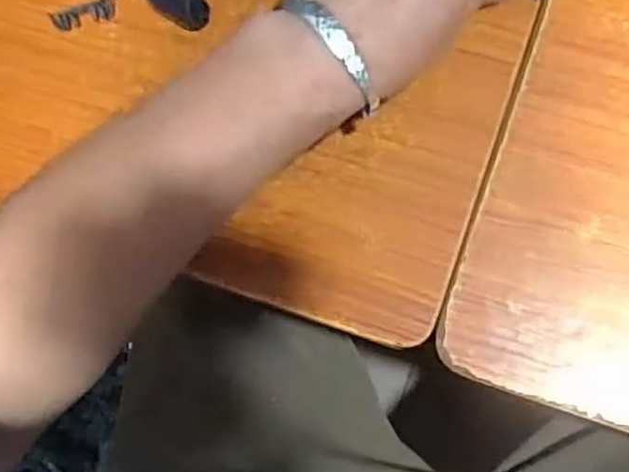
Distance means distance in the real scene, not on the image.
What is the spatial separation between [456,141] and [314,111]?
0.095 metres

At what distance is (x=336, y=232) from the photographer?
378 millimetres

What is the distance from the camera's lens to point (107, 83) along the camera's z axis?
0.412 metres

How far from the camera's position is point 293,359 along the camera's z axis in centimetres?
49.4

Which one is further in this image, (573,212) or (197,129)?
(573,212)

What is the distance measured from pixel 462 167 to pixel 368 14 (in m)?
0.099

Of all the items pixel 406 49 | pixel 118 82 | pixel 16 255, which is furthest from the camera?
pixel 118 82

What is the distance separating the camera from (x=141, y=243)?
300 millimetres

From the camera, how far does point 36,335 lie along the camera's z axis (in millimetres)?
281

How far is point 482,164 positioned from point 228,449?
0.770 ft

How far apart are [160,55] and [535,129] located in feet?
0.682

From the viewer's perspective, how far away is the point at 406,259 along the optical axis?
1.213 ft

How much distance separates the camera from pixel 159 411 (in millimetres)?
463

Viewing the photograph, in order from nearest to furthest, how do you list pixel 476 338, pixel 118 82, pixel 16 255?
pixel 16 255 < pixel 476 338 < pixel 118 82

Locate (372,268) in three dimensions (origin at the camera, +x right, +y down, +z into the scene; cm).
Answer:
(3.0, 1.7, 37.2)

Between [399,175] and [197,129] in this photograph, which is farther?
[399,175]

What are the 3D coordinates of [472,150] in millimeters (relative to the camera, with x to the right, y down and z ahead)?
(82, -44, 370)

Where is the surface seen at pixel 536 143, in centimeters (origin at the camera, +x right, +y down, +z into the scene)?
(11.3, -4.7, 36.3)

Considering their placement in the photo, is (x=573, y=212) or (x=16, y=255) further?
(x=573, y=212)

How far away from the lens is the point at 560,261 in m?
0.352

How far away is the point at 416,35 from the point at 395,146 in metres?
0.077

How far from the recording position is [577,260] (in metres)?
0.350
